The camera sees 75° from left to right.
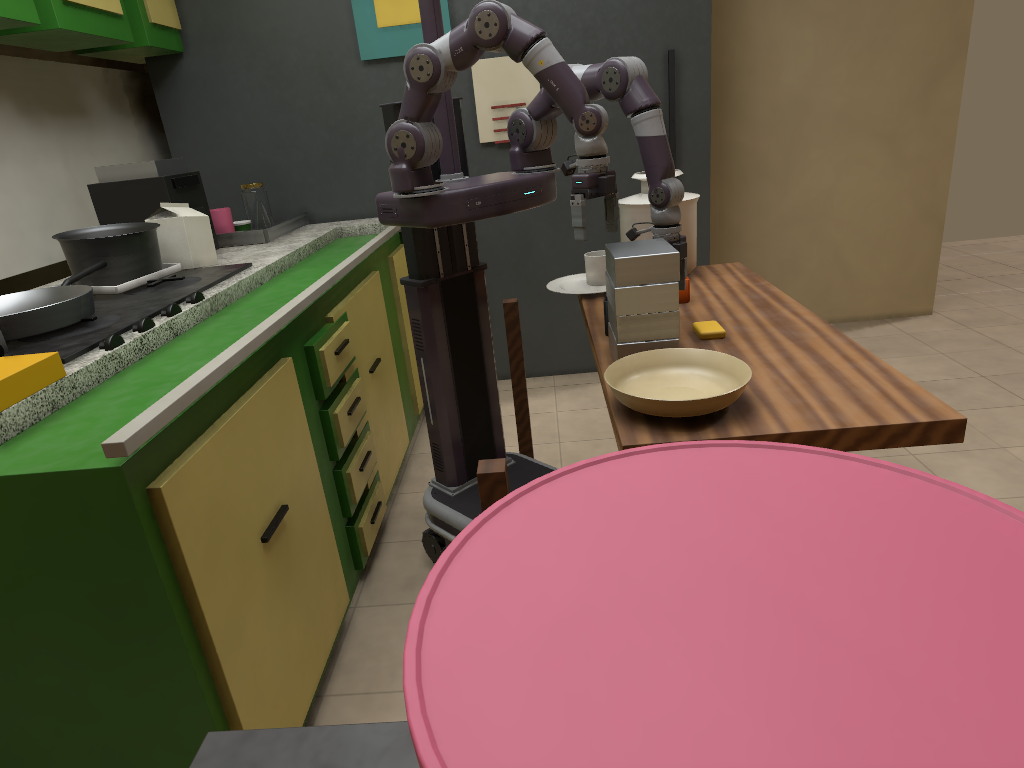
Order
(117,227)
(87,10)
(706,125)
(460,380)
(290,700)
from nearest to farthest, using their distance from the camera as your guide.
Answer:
(290,700), (460,380), (117,227), (87,10), (706,125)

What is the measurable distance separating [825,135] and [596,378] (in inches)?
69.18

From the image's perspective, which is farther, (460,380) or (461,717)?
(460,380)

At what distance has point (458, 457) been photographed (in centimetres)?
199.5

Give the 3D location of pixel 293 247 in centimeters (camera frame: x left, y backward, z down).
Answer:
(85.5, -259.1, -53.4)

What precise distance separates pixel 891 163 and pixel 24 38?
390.9 cm

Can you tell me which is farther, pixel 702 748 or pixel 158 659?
pixel 158 659

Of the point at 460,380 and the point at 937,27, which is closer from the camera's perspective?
the point at 460,380

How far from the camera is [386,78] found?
3022 mm

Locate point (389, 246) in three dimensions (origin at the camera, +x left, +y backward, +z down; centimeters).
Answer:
(53.1, -287.1, -59.6)

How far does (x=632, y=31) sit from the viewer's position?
2.925m

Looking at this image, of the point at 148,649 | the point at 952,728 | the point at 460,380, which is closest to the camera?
the point at 952,728

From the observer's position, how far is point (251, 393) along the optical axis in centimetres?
140.8

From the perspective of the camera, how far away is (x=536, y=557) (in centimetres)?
30.9

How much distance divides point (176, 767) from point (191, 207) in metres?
1.935

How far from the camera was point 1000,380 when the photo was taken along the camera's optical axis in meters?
2.925

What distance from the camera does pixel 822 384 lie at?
1235 mm

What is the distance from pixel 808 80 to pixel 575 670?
385.1 centimetres

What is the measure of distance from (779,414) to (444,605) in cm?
98.5

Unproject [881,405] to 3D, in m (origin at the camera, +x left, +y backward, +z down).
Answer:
(-0.630, -1.130, 0.037)

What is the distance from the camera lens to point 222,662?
118.5 centimetres

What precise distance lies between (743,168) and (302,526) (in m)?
3.017

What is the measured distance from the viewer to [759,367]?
1343mm
